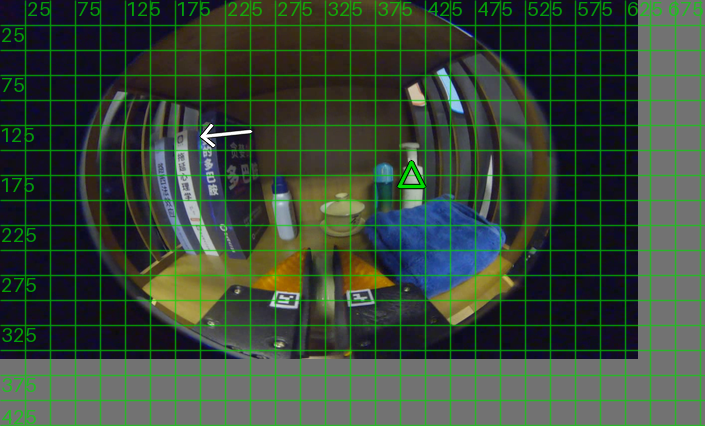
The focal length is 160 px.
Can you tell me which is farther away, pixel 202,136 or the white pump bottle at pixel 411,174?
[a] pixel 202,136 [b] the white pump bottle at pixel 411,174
[b] the white pump bottle at pixel 411,174

